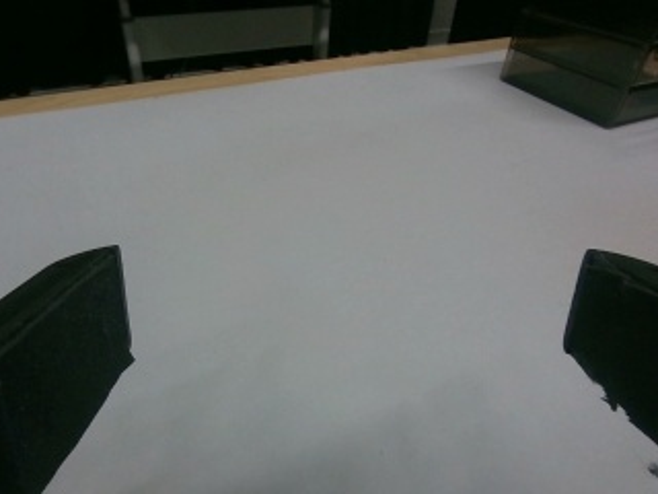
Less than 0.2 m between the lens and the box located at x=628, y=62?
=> no
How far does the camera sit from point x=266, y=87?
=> 43.0 cm
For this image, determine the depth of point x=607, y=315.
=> 8.5 cm
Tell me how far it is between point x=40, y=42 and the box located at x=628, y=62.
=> 157.0 cm
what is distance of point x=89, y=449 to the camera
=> 15.4 cm
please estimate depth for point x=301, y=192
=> 29.2 cm
